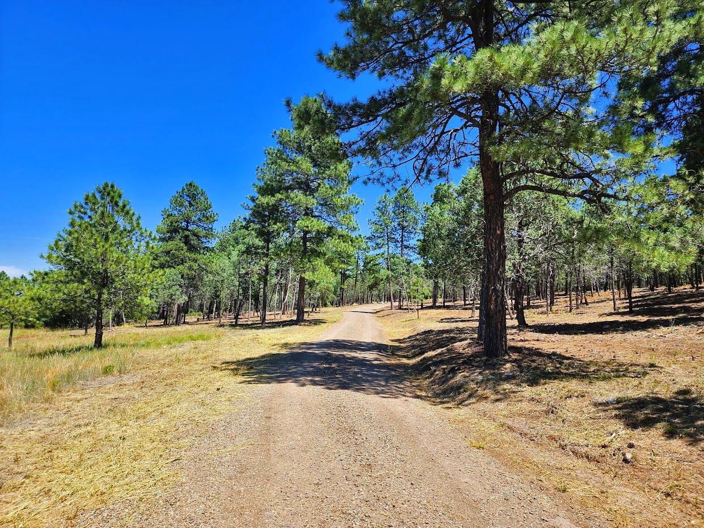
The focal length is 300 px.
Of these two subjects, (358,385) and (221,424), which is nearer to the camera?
(221,424)

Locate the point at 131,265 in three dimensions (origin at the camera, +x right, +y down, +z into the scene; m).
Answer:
(-11.28, 0.06, 15.58)

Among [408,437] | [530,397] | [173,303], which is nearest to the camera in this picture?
[408,437]

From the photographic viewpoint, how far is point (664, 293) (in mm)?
30141

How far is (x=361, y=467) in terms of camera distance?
3686mm

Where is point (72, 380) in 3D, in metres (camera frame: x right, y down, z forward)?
(-7.21, 3.00, 7.83)

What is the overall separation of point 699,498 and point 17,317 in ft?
103

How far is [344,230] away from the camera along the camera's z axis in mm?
21688

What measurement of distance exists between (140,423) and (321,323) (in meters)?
19.6

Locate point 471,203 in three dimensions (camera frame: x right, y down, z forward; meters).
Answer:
(6.79, -3.41, 17.23)

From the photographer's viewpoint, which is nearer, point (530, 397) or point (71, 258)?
point (530, 397)

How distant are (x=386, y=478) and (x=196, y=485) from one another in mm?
2062

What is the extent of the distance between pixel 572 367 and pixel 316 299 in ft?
145

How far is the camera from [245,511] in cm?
284

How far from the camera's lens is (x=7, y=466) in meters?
3.72

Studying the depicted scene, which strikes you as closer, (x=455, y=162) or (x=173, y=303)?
(x=455, y=162)

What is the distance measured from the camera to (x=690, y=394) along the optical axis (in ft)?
16.2

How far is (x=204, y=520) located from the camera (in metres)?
2.70

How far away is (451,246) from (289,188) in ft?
38.7

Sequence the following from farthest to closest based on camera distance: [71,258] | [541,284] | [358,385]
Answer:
1. [541,284]
2. [71,258]
3. [358,385]

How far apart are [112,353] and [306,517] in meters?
13.5

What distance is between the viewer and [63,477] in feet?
11.3

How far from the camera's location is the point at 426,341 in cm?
1405
